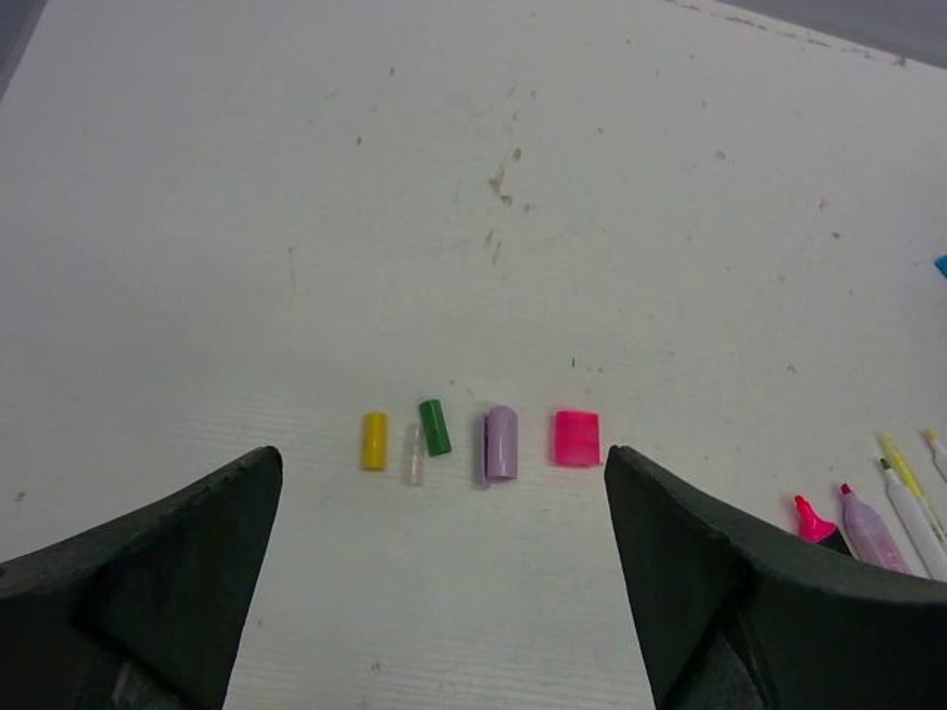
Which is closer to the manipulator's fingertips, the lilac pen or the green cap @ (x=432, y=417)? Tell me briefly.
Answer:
the green cap
